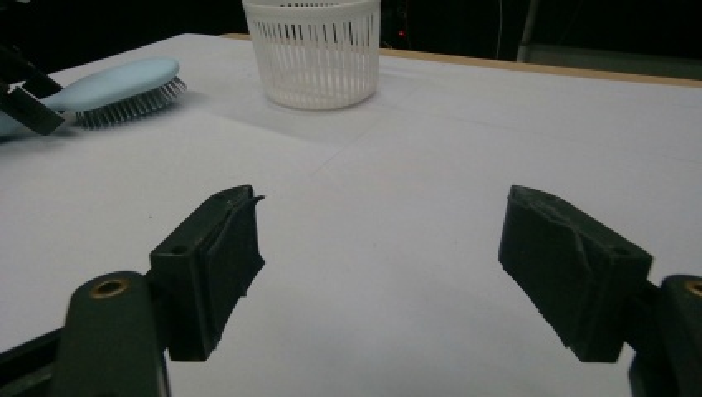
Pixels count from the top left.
Query: How far is the spot at pixel (125, 91) from me, looking through this camera in inches? Number only.
Result: 13.4
Query: What depth would a depth sensor at the camera report for the spot at pixel (671, 96) in inches? Number only.
Result: 13.3
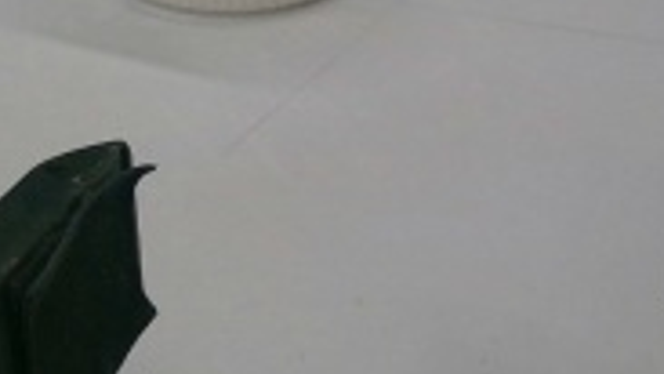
Query: How far is the spot at pixel (625, 245) from me, looking through this camera in inches? Number only.
Result: 8.5
Query: What depth would a depth sensor at the camera report for the spot at pixel (306, 5) in inches? Number only.
Result: 14.3
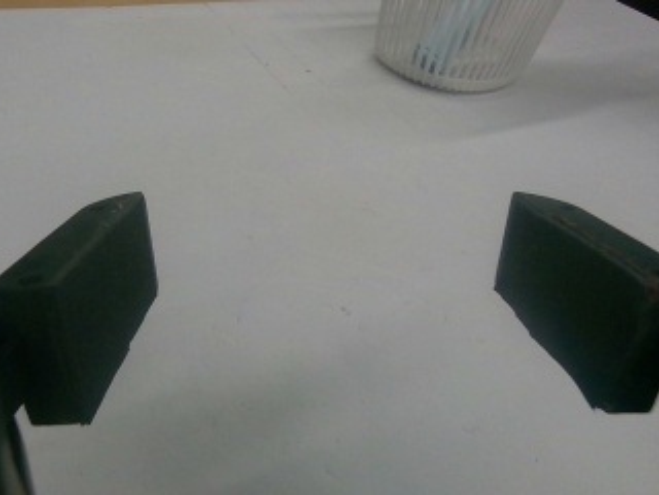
Query: How far is the spot at pixel (283, 149) from me, looking through this camera in inches? Number only.
Result: 9.9
Query: What depth would a depth sensor at the camera report for the spot at pixel (268, 337) in inches? Number only.
Result: 6.6
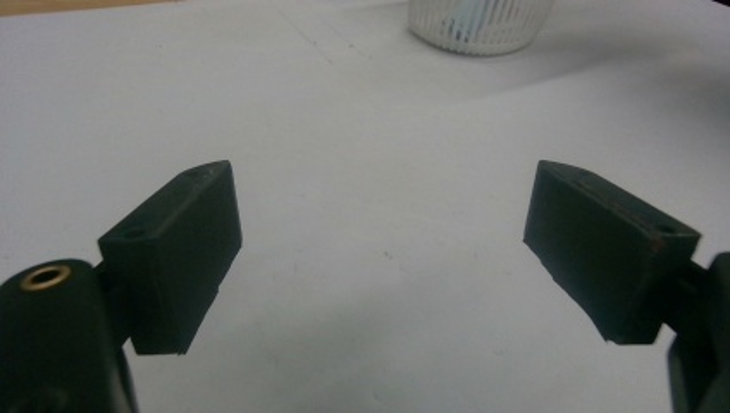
Query: How far is the spot at pixel (295, 105) from me, looking through this camera in inches? Number only.
Result: 9.8
Query: What depth would a depth sensor at the camera report for the spot at pixel (634, 245) in inches? Number only.
Result: 2.8
